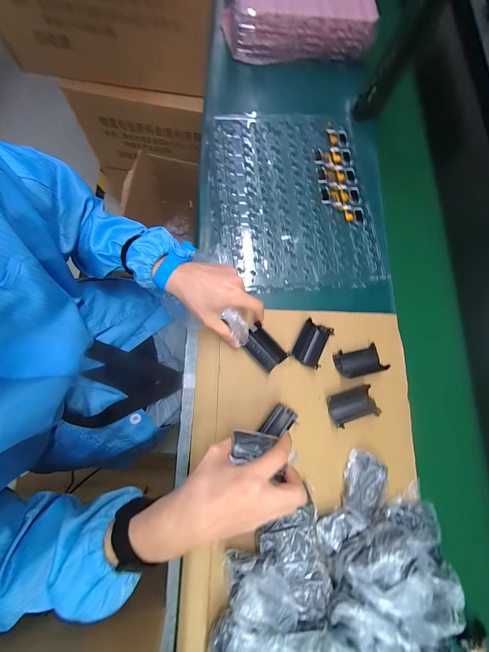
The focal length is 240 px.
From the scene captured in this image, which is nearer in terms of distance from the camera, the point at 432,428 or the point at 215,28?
the point at 215,28

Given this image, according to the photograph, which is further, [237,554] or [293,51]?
[293,51]

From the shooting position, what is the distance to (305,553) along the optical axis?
12.34 inches

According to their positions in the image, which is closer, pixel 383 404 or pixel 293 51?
pixel 383 404

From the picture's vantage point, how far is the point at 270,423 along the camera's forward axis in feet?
1.18

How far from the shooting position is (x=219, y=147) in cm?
47.5

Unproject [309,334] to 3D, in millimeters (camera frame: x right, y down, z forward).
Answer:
(105, 14, 392)

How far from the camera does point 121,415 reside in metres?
0.45

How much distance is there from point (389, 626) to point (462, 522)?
0.86 meters

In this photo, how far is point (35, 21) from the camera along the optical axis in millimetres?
590

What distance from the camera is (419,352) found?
99.3cm

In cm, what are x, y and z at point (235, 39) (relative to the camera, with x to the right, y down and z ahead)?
(-1.9, -61.9, 52.6)

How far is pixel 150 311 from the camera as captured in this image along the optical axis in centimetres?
49.2

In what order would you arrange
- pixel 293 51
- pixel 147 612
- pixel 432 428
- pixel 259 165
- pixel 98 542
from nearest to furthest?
pixel 98 542 → pixel 147 612 → pixel 259 165 → pixel 293 51 → pixel 432 428

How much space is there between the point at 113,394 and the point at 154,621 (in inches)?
11.84

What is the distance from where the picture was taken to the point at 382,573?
0.28 metres

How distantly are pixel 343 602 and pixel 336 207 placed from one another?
582 millimetres

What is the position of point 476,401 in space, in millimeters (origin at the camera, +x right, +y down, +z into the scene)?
(857, 277, 898)

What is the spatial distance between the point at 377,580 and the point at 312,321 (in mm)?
324

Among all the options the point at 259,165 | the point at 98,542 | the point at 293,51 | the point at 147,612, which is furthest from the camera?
the point at 293,51

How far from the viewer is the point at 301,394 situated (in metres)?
0.38

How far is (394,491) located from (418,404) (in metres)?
0.85

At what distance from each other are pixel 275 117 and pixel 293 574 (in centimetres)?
75.8
